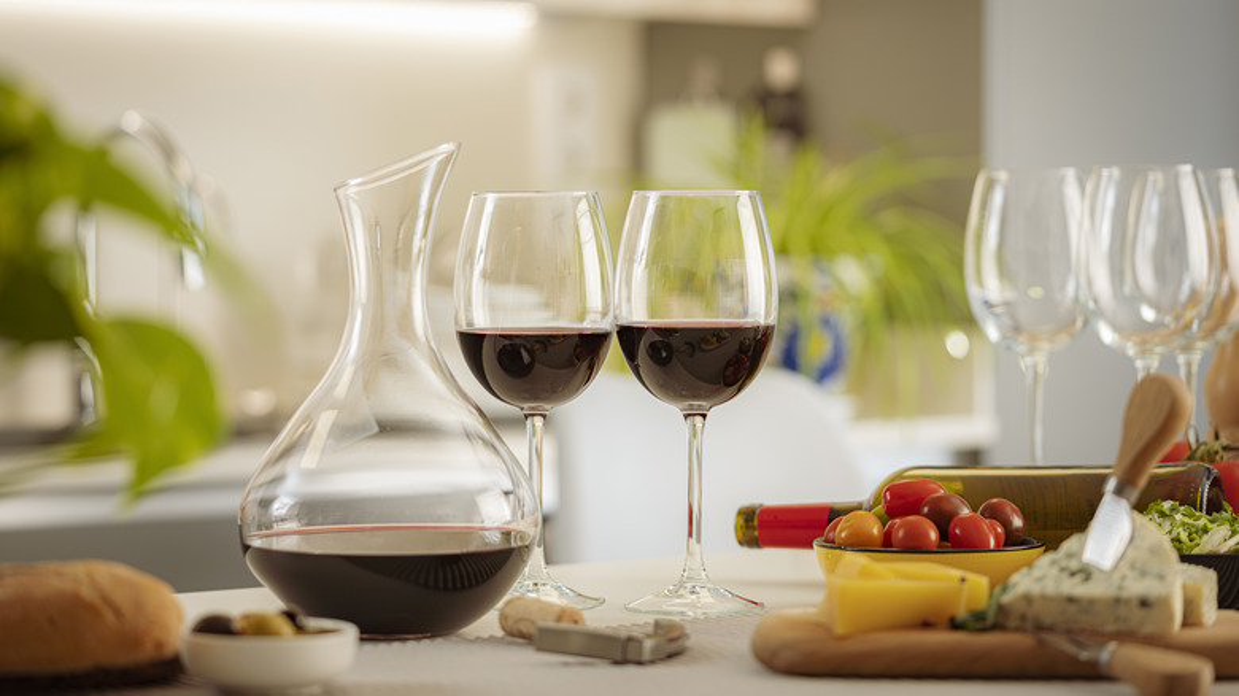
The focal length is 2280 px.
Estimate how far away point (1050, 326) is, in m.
1.590
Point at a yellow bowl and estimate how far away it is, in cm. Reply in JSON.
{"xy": [944, 556], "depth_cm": 119.7}
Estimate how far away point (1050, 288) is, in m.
1.597
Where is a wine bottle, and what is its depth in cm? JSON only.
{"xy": [1022, 487], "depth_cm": 131.5}
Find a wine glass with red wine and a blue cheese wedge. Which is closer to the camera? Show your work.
Wine glass with red wine: pixel (694, 337), depth ≈ 127.5 cm
Blue cheese wedge: pixel (1100, 590), depth ≈ 108.5 cm
Depths: 108.5 < 127.5
Answer: blue cheese wedge
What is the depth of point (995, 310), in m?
1.619
